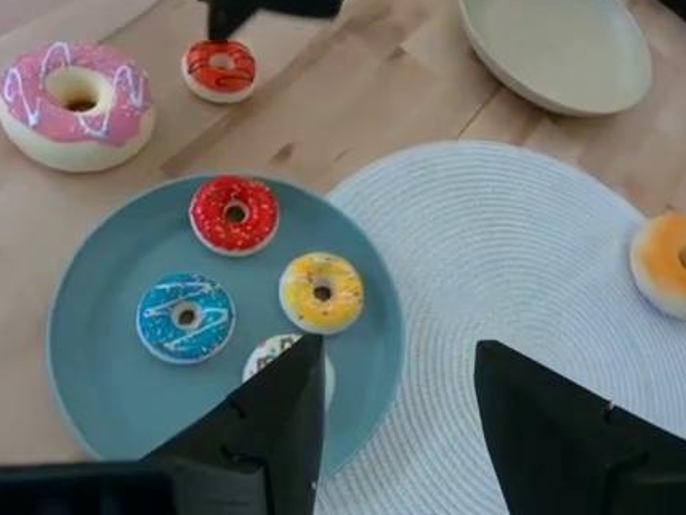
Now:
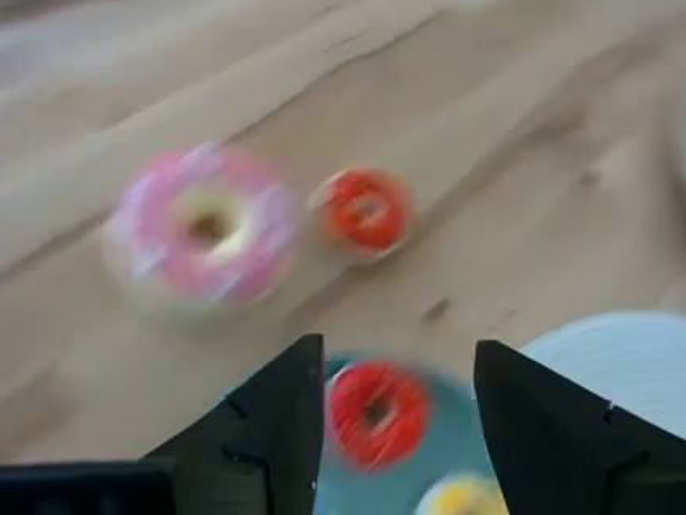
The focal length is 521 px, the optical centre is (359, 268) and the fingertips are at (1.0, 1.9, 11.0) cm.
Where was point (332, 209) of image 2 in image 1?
[189, 72]
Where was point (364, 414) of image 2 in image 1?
[224, 214]
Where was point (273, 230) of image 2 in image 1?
[133, 90]
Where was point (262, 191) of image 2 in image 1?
[118, 67]
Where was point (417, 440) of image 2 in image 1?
[272, 230]
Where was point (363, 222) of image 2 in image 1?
[219, 73]
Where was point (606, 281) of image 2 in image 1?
[421, 123]
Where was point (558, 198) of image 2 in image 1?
[373, 69]
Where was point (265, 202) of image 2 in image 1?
[122, 73]
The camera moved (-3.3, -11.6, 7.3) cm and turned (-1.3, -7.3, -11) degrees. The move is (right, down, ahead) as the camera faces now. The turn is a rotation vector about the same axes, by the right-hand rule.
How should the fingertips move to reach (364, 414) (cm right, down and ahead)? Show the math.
Match in image 1: (224, 214)
Lens distortion: small
Corrected for the turn = (224, 214) rotated by (1.3, 7.3, 11) degrees = (306, 185)
Disparity in y = 185 - 414 = -229 px
Pixels from centre = 185 - 268 = -83 px
Depth = (focal length · move down - pixels from centre · move ahead) / disparity = (521 · (-11.6) - (-83) · 7.3) / (-229) = (-6043.6 - (-605.9)) / (-229) = -5437.7 / (-229) = 23.7 cm
Right of the camera = (x - centre x) · depth / focal length = (364 - 359) · 23.7 / 521 = 0.2 cm
Down from the camera = (y - centre y) · depth / focal length = (414 - 268) · 23.7 / 521 = 6.6 cm
From the fingertips = (right, down, depth) - fingertips = (0.2, 6.6, 23.7) - (1.0, 1.9, 11.0) = (-0.8, 4.7, 12.7) cm
Is that point where the fingertips would close? no
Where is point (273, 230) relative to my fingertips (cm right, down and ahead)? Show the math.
Match in image 1: (133, 90)
Lens distortion: small
Corrected for the turn = (133, 90) rotated by (1.3, 7.3, 11) degrees = (243, 52)
Disparity in y = 52 - 230 = -178 px
Pixels from centre = 52 - 268 = -216 px
Depth = (focal length · move down - pixels from centre · move ahead) / disparity = (521 · (-11.6) - (-216) · 7.3) / (-178) = (-6043.6 - (-1576.8)) / (-178) = -4466.8 / (-178) = 25.1 cm
Right of the camera = (x - centre x) · depth / focal length = (273 - 359) · 25.1 / 521 = -4.1 cm
Down from the camera = (y - centre y) · depth / focal length = (230 - 268) · 25.1 / 521 = -1.8 cm
From the fingertips = (right, down, depth) - fingertips = (-4.1, -1.8, 25.1) - (1.0, 1.9, 11.0) = (-5.1, -3.7, 14.1) cm
Is that point where the fingertips would close? no
